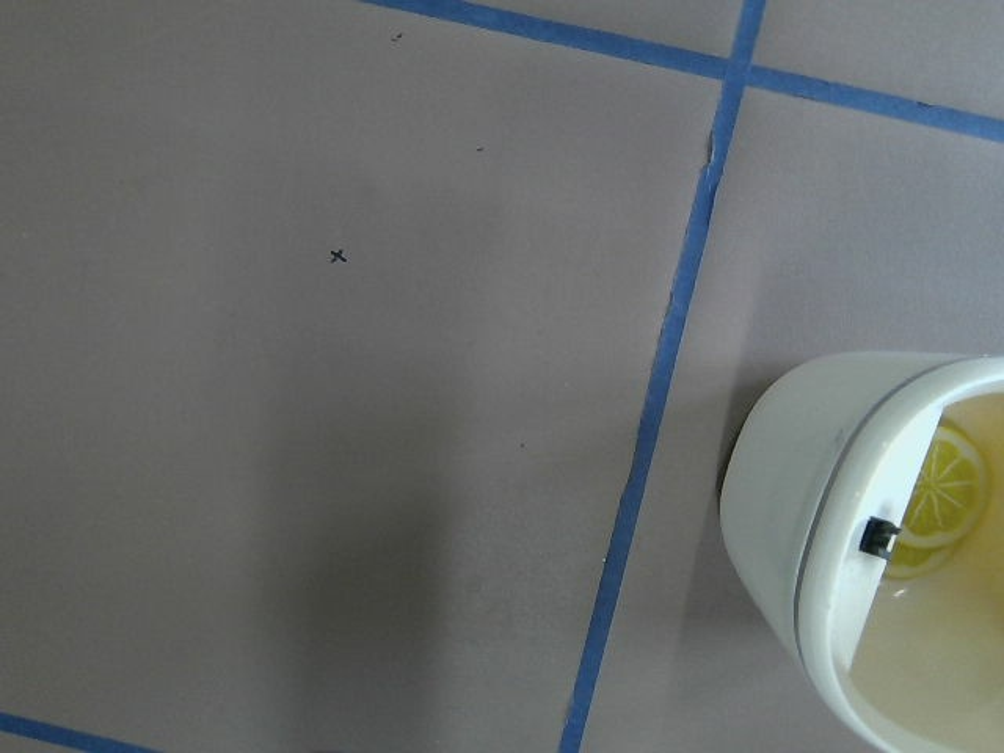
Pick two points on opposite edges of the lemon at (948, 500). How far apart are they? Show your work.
True span ≈ 5.5 cm
Endpoints: (933, 548), (969, 439)
Span in pixels = √((969 - 933)² + (548 - 439)²) = 115 px
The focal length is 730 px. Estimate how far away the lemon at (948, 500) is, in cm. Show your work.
Depth = focal length · true span / span in pixels = 730 · 5.5 / 115 = 34.9 cm
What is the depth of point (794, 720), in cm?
36.6
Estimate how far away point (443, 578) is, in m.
0.366
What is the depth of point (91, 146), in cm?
35.4
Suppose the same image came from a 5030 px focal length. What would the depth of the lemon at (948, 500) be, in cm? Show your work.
Depth = focal length · true span / span in pixels = 5030 · 5.5 / 115 = 240.6 cm
